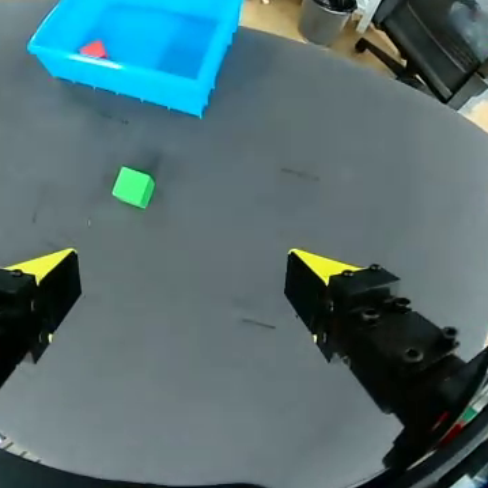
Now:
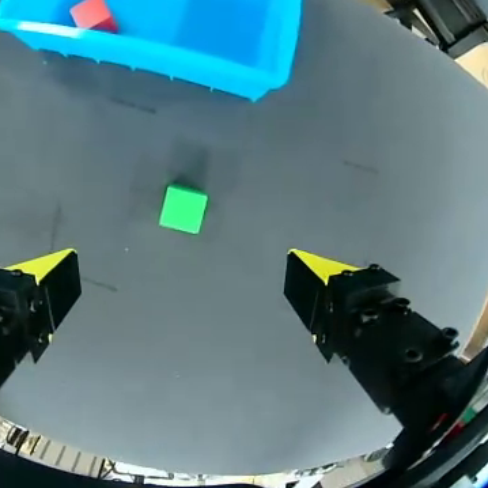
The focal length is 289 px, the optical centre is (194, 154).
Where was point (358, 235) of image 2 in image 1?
[297, 237]
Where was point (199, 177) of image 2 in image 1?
[152, 171]
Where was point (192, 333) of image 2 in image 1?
[131, 310]
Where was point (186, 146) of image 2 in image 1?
[146, 147]
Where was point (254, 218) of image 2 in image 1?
[194, 208]
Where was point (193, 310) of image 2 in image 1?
[134, 286]
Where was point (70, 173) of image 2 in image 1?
[61, 161]
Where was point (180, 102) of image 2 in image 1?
[146, 117]
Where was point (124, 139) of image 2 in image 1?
[103, 140]
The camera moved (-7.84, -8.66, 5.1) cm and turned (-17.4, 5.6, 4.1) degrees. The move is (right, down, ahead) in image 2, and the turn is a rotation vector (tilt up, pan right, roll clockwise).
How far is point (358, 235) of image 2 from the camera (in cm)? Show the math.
In image 1: (297, 237)
Lens distortion: too large to triangulate
Estimated depth ~ 23.7 cm
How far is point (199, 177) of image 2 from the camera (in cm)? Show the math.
In image 1: (152, 171)
Lens distortion: small
With the camera's turn undone = (152, 171) rotated by (17.4, -5.6, -4.1) degrees = (119, 85)
Disparity in y = 85 - 177 = -92 px
Pixels from centre = 85 - 154 = -69 px
Depth = (focal length * move down - pixels from centre * move ahead) / disparity = (289 * (-8.66) - (-69) * 5.1) / (-92) = (-2502.74 - (-351.9)) / (-92) = -2150.84 / (-92) = 23.4 cm
